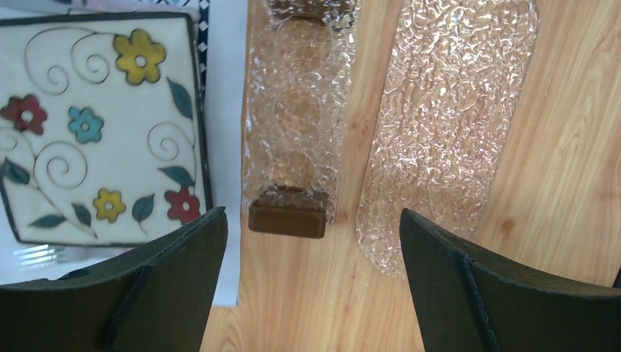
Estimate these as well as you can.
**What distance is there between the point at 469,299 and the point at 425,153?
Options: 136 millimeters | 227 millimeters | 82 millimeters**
227 millimeters

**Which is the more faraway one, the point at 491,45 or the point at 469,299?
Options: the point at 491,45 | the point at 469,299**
the point at 491,45

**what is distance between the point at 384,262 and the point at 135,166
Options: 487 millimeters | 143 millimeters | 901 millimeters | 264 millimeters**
264 millimeters

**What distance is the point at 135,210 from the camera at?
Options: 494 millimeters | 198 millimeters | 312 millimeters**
312 millimeters

